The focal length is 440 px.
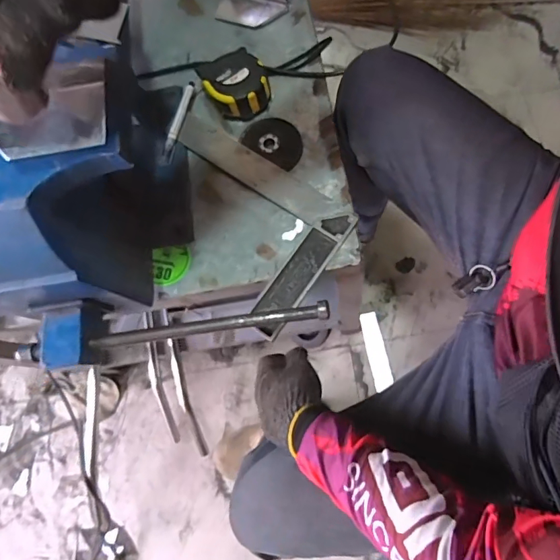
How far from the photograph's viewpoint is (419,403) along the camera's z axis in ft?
1.690

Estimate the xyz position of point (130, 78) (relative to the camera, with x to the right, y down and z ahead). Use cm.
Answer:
(-20.0, -27.5, 61.3)

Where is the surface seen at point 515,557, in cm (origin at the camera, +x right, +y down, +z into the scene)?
(15.6, 18.2, 28.7)

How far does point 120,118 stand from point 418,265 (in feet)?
2.446

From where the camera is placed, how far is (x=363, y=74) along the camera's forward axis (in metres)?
0.474

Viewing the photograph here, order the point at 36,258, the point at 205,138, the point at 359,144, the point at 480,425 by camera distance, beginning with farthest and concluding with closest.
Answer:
the point at 205,138, the point at 359,144, the point at 480,425, the point at 36,258

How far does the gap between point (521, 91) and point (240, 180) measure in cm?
97.5

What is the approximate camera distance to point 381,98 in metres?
0.479

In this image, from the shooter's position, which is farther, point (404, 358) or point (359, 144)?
point (404, 358)

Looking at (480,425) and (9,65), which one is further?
(480,425)

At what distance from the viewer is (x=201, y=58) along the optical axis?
0.660 m

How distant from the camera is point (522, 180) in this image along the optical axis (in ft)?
1.533

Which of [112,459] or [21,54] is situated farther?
[112,459]

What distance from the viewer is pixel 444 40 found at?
1210 millimetres

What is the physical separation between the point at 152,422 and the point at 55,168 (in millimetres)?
834

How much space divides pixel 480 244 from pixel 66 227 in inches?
17.06

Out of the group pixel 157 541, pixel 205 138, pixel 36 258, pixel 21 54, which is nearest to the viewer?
pixel 21 54

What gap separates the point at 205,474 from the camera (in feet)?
3.341

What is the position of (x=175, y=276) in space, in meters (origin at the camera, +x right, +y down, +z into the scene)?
(-0.128, -0.006, 0.575)

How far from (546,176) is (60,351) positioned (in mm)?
539

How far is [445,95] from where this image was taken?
1.594 ft

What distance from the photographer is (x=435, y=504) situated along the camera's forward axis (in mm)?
377

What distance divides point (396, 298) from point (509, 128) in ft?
2.013
